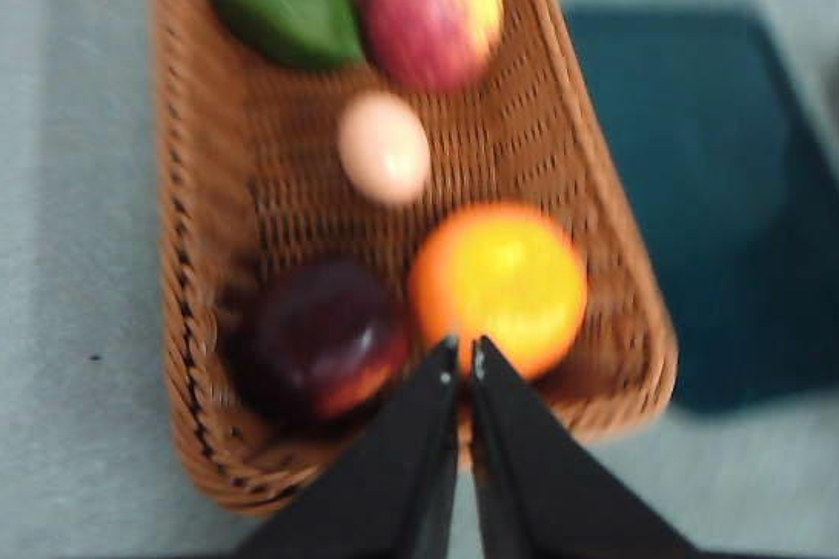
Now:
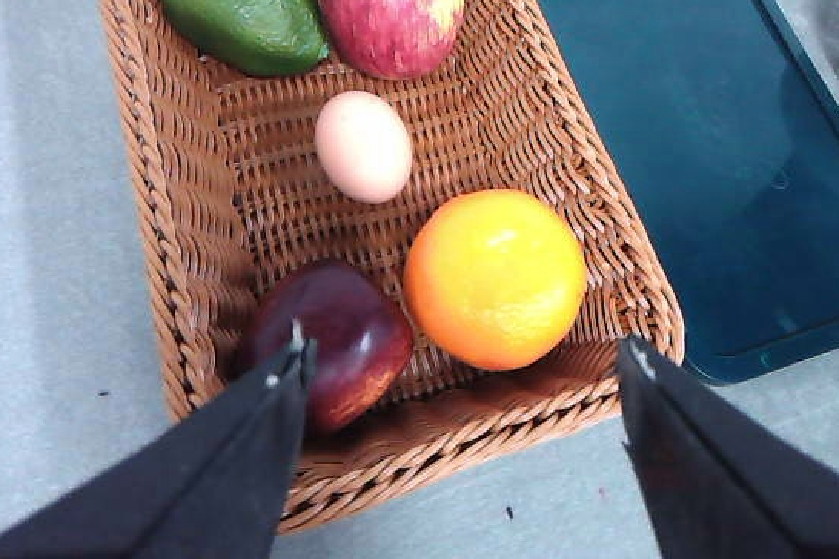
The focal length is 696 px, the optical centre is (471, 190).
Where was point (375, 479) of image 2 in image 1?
hidden
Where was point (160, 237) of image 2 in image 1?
[179, 209]
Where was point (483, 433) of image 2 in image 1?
hidden
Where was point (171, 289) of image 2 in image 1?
[183, 261]
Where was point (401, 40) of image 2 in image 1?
[434, 50]
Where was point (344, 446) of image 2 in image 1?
[331, 437]
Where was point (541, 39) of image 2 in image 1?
[567, 63]
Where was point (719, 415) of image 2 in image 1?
on the gripper
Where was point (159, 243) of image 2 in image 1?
[177, 215]
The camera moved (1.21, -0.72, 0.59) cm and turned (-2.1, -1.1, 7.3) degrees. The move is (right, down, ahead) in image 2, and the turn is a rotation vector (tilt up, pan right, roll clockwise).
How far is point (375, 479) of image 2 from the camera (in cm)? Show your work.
Match in image 1: hidden, so can't triangulate
Estimated depth ≈ 24.2 cm
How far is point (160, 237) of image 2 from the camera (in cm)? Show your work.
Match in image 1: (179, 209)
Lens distortion: small
Corrected for the turn = (179, 209) rotated by (2.1, 1.1, -7.3) degrees = (198, 219)
Shift in x = 198 - 160 = 38 px
Pixels from centre = 198 - 471 = -273 px
Depth = (focal length * move right - pixels from centre * move ahead) / shift = (696 * 1.21 - (-273) * 0.59) / 38 = (842.16 - (-161.07)) / 38 = 1003.23 / 38 = 26.4 cm
